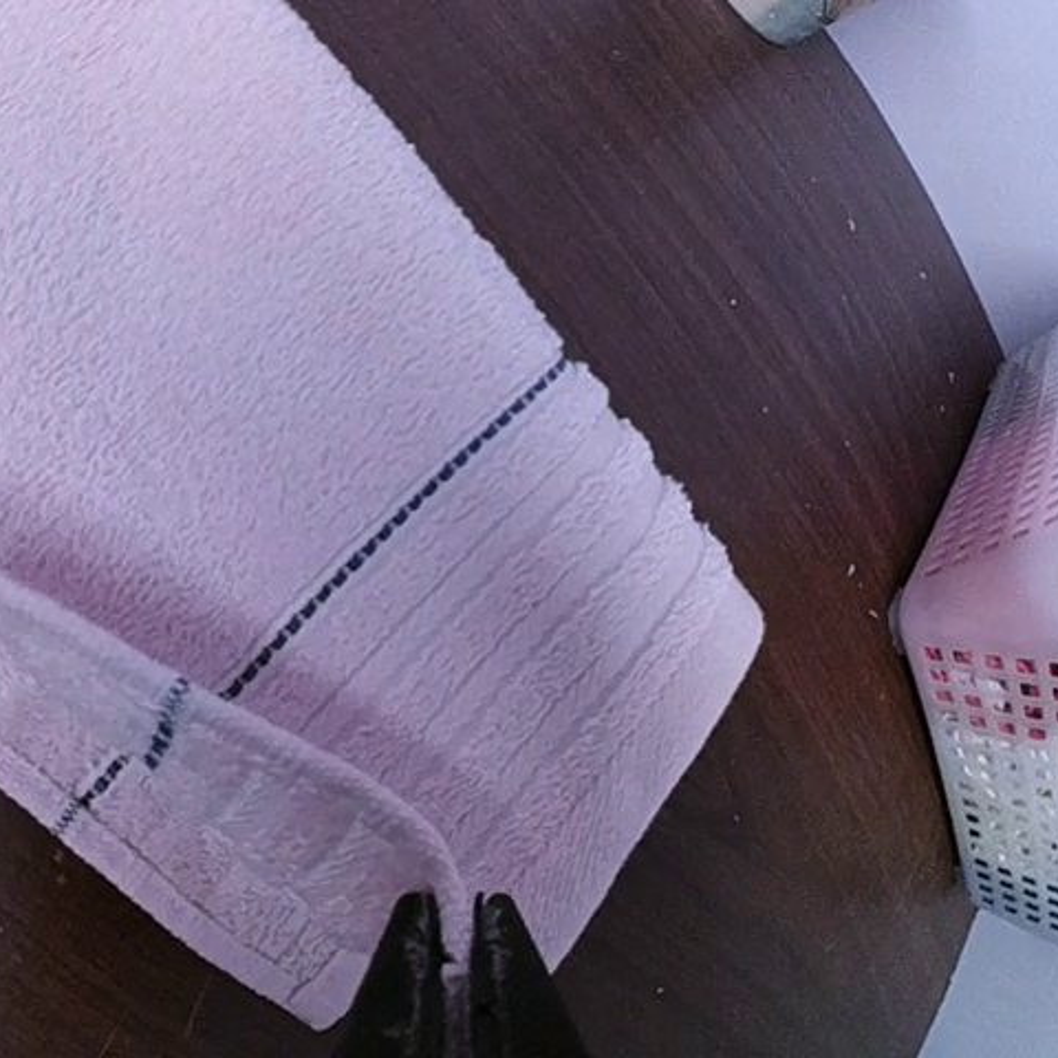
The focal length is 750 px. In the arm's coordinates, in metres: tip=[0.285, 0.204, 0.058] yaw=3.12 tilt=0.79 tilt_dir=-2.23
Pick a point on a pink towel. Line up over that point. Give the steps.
Pink towel: at (157, 428)
Spot straight below the gripper: (344, 862)
Error right in the image ~ -0.036 m
Error up in the image ~ 0.077 m
Image right, in the arm's axes = (cos(yaw), sin(yaw)) = (cos(3.12), sin(3.12)) = (-1.000, 0.022)
Image up, in the arm's axes = (-sin(yaw), cos(yaw)) = (-0.022, -1.000)
Move = error right * image right + error up * image up = -0.036 * (-1.000, 0.022) + 0.077 * (-0.022, -1.000) = (0.034, -0.078) m
Target = tip + move = (0.285, 0.204) + (0.034, -0.078) = (0.319, 0.126) m
Length of the move = sqrt(0.034**2 + (-0.078)**2) = 0.085 m
Lined up before the move (within 0.02 m)? 0.085 >= 0.02, so no
